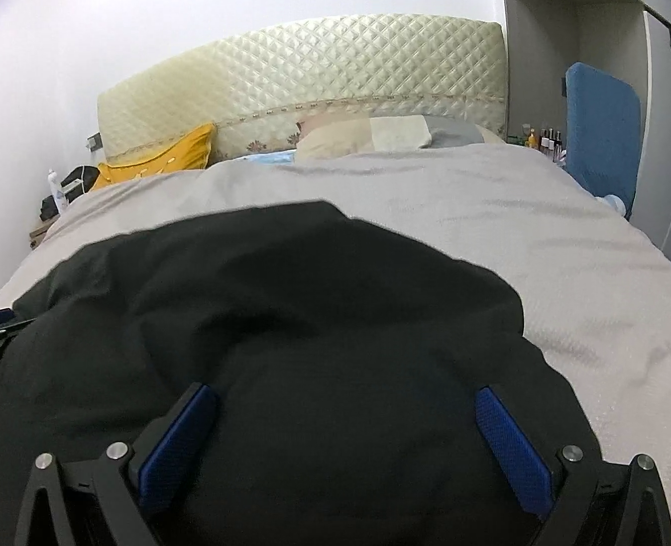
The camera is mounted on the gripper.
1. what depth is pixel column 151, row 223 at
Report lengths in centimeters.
56.7 centimeters
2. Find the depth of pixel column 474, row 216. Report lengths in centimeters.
43.3 centimeters
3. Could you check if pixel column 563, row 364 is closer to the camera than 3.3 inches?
No
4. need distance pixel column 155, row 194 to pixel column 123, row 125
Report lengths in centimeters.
68.3 centimeters
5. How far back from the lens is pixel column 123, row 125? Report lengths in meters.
1.023 meters
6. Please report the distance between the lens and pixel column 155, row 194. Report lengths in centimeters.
74.9 centimeters
